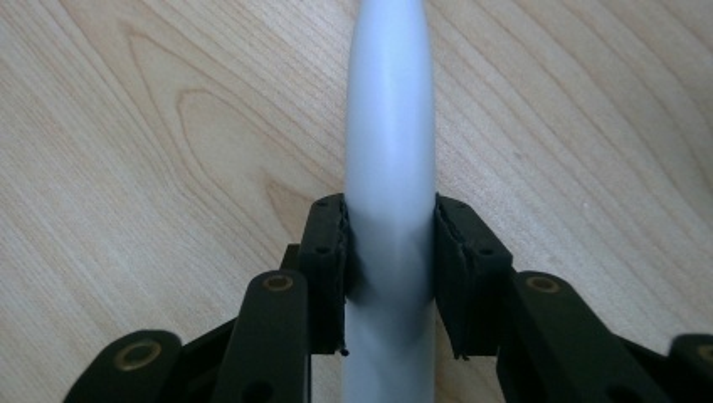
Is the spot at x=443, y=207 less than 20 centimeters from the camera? Yes
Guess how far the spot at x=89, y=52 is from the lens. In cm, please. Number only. 12.3
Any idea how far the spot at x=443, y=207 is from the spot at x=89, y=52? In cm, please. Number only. 12.7
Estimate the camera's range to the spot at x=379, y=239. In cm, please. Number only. 8.5
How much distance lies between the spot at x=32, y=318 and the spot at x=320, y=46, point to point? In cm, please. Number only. 13.3
